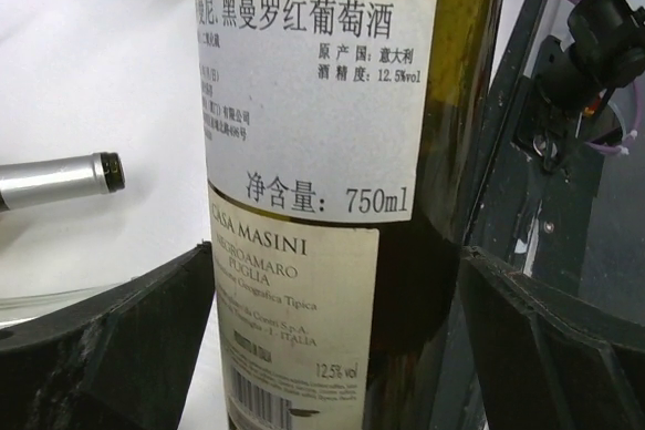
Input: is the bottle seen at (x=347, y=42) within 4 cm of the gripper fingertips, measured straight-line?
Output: nope
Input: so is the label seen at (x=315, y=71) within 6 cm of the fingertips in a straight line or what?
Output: nope
